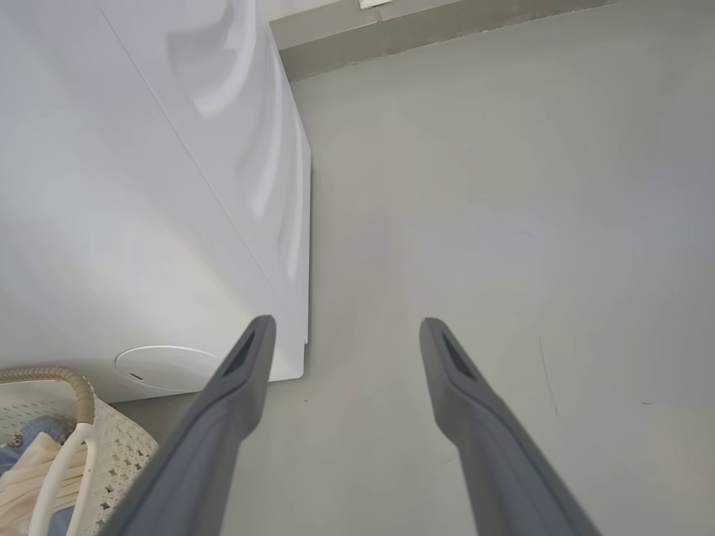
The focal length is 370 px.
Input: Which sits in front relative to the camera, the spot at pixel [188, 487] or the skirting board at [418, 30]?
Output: the spot at pixel [188, 487]
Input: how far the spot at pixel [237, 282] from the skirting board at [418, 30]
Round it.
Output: 0.75 m
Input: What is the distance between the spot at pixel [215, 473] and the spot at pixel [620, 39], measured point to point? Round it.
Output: 0.89 m
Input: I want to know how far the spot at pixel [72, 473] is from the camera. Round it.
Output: 0.24 m
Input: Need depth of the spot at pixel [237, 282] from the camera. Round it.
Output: 0.26 m
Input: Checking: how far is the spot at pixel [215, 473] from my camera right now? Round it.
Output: 0.06 m
